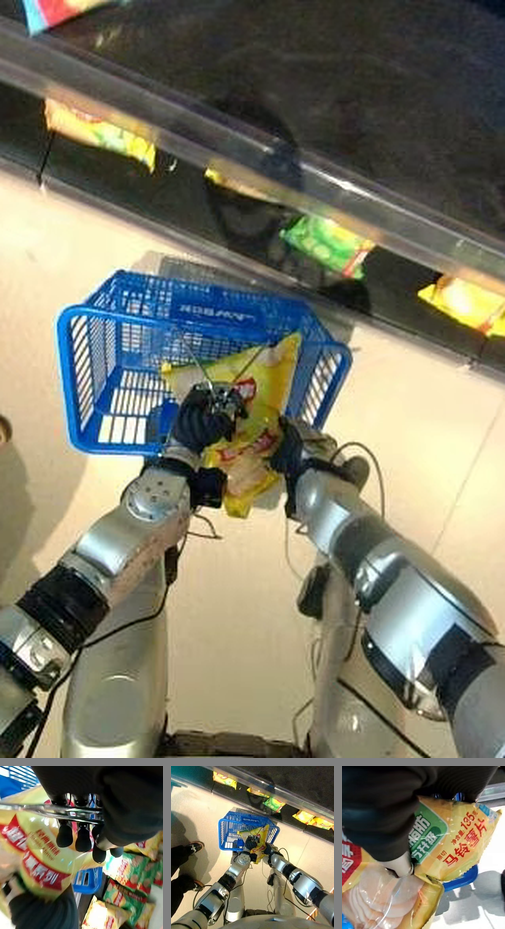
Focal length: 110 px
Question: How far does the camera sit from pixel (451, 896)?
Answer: 531 mm.

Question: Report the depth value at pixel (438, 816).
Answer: 80 mm.

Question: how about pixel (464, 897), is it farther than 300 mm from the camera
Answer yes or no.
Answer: Yes.

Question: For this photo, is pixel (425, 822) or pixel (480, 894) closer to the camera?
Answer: Pixel (425, 822).

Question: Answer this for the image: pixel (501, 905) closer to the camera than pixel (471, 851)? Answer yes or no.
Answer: No.

